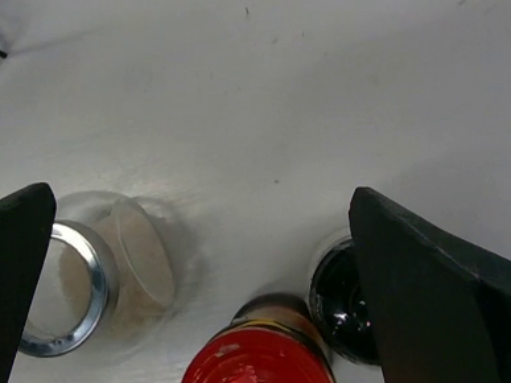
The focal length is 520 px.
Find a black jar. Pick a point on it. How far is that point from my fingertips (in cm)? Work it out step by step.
Where the fingertips would meet: at (199, 198), depth ≈ 14.9 cm
Black jar: at (340, 297), depth ≈ 22.7 cm
Forward = object depth - fingertip depth = 22.7 - 14.9 = 7.8 cm
Right of the fingertips ≈ 5.8 cm
Down from the fingertips ≈ 5.3 cm
Straight-line distance = √(forward² + right² + down²) = √(7.8² + 5.8² + 5.3²) = 11.1 cm
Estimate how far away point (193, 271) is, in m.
0.350
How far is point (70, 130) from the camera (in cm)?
38.3
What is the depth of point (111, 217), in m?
0.359
